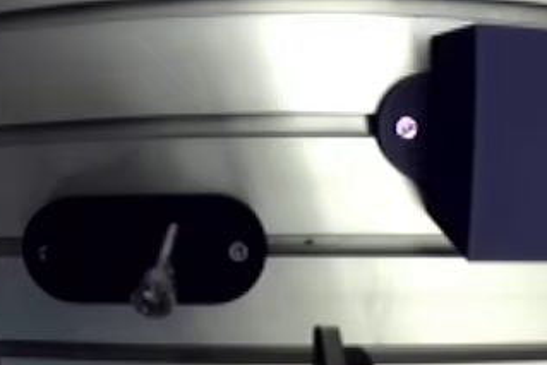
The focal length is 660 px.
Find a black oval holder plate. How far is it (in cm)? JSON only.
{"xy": [93, 235], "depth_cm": 26.1}
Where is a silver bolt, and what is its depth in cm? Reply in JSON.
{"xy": [405, 125], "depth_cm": 25.0}
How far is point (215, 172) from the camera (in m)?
0.27
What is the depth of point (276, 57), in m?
0.25
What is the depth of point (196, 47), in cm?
25.2
